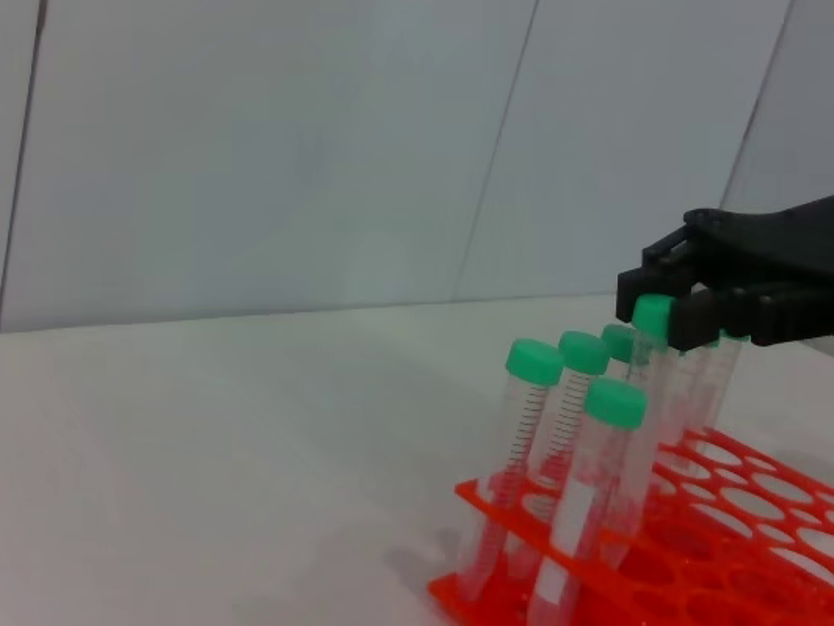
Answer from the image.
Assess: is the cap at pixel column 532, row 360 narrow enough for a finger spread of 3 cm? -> Yes.
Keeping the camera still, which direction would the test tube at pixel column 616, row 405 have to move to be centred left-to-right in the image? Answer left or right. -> left
